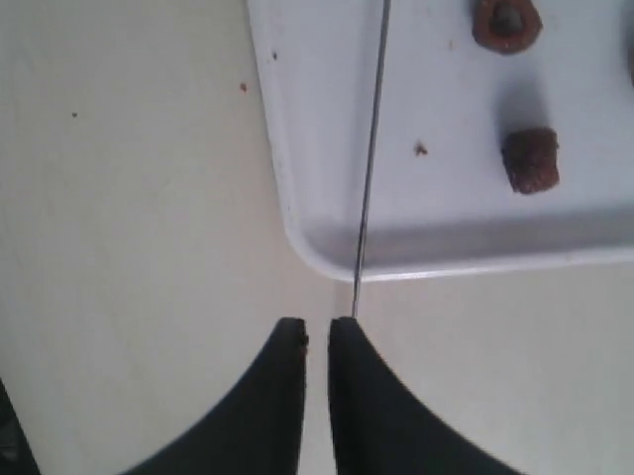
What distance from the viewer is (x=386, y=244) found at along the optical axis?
0.715ft

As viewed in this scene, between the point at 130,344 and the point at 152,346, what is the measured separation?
1.1 centimetres

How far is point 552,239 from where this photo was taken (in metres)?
0.207

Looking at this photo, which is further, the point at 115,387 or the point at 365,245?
the point at 115,387

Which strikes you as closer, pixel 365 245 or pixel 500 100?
pixel 500 100

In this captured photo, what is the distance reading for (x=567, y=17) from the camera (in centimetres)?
18.8

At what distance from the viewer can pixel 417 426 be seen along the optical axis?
73 millimetres

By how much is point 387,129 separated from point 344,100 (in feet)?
0.072

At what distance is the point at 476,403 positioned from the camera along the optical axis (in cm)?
23.5

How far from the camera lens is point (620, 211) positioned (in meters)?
0.205

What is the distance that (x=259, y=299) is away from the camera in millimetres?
232

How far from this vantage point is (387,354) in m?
0.233

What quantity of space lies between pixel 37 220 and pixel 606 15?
258 mm

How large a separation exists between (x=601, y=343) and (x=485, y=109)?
11.9 cm

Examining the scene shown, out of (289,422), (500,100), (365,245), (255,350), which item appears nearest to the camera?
(289,422)

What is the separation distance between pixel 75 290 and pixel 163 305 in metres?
0.044

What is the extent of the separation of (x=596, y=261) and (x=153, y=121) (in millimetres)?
197

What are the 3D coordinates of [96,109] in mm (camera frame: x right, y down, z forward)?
(-96, -47, 215)

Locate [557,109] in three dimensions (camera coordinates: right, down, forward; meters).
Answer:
(0.097, -0.043, 0.197)

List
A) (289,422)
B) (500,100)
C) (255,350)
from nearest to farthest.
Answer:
(289,422) < (500,100) < (255,350)

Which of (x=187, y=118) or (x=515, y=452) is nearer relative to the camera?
(x=187, y=118)

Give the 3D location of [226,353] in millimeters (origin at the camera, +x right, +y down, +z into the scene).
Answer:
(-44, 67, 241)

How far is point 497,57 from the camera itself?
0.194 metres
